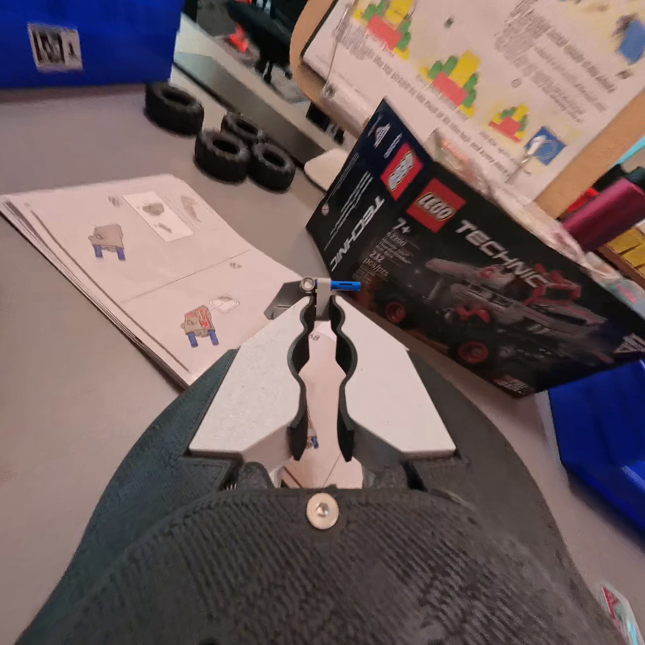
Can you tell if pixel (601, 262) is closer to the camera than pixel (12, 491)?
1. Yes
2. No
2. No
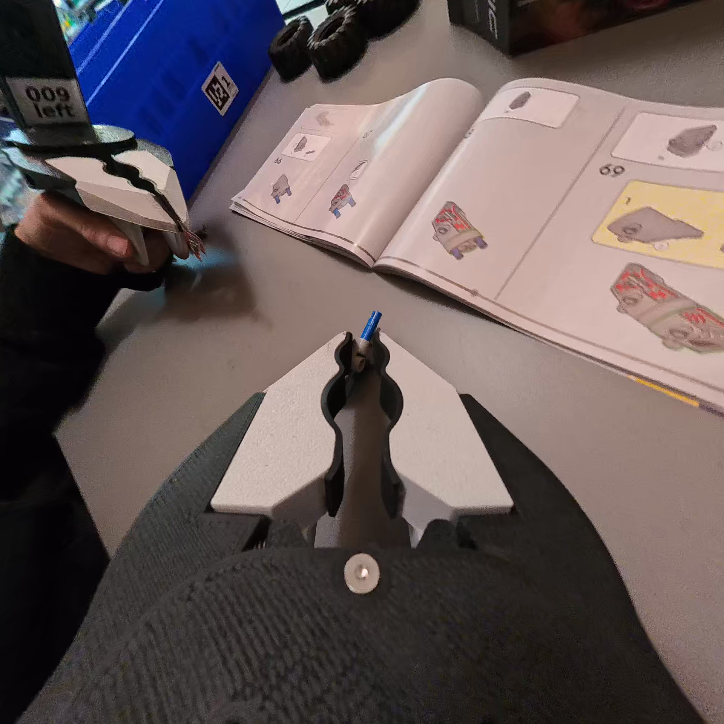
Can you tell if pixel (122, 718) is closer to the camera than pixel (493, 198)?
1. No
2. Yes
2. Yes
